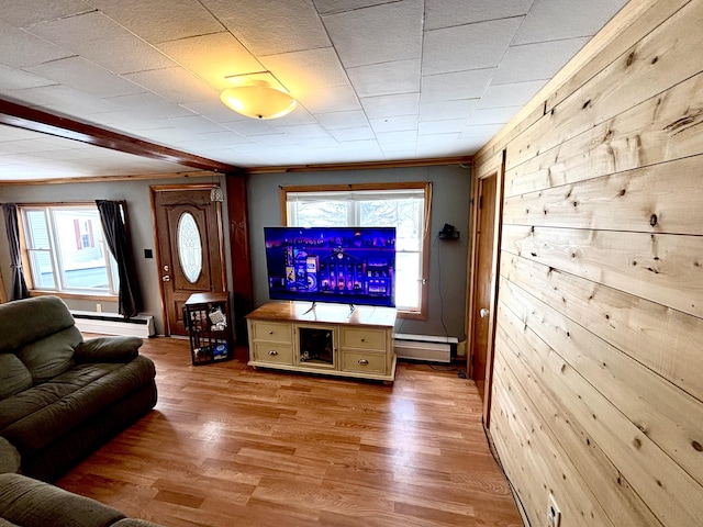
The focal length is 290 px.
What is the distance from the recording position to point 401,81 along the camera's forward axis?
1411 mm

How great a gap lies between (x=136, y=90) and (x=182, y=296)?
131 inches

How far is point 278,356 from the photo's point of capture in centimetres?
323

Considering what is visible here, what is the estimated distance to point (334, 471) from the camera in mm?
1950

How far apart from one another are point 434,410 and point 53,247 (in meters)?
6.02

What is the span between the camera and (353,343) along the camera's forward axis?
3010 mm

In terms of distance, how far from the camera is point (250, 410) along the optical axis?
2607mm

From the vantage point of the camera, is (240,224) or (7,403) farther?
(240,224)

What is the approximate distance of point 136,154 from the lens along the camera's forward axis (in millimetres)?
2465

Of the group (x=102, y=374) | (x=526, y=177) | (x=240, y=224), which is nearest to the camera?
(x=526, y=177)

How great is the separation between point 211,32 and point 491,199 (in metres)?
2.45

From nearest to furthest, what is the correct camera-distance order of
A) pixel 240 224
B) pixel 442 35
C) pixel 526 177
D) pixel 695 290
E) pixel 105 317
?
pixel 695 290
pixel 442 35
pixel 526 177
pixel 240 224
pixel 105 317

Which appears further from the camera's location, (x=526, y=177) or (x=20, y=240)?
(x=20, y=240)

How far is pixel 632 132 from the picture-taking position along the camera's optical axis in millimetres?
854

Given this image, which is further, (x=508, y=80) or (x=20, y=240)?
(x=20, y=240)

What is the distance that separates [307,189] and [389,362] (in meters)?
2.21

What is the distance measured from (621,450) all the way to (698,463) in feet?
0.92

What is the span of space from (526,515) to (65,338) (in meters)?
3.76

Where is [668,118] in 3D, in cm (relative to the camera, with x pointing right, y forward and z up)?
(79, 72, 36)

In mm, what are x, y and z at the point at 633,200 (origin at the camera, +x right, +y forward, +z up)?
(815, 842, 183)

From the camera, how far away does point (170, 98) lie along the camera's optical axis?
1.56 metres

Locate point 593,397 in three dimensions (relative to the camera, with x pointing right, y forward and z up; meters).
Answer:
(0.85, 1.02, -0.47)

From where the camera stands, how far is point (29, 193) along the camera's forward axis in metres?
4.48
